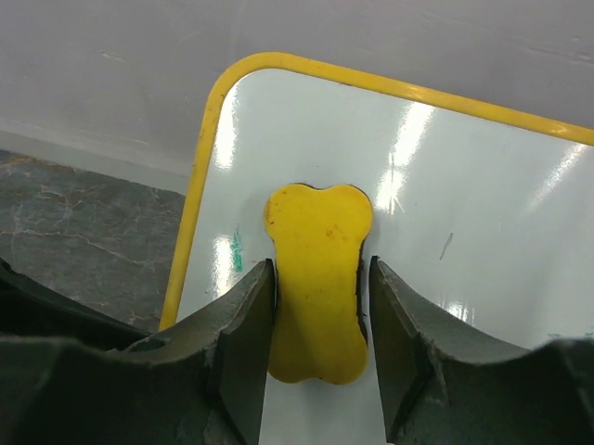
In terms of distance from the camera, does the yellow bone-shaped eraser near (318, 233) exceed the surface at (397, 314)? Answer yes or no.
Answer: Yes.
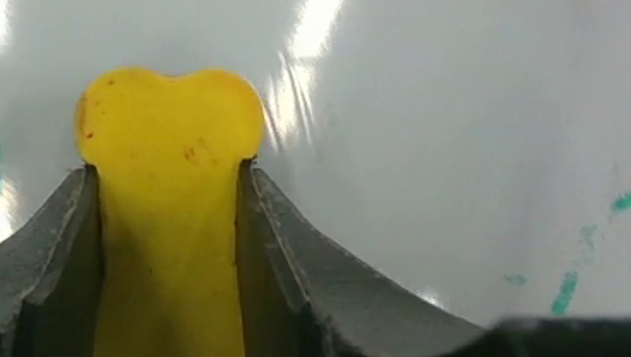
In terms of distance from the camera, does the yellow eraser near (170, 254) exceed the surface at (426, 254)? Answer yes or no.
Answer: No.
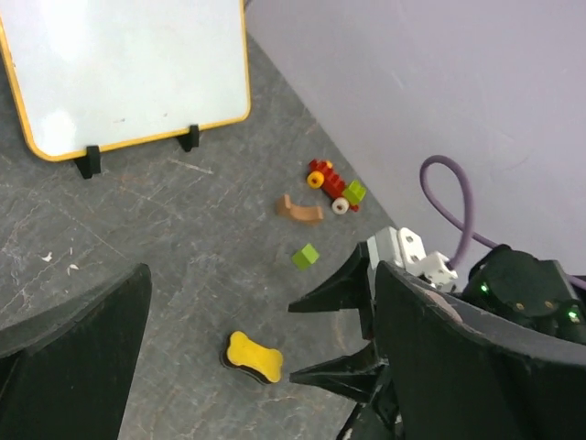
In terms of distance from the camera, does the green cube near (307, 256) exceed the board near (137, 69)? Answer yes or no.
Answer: Yes.
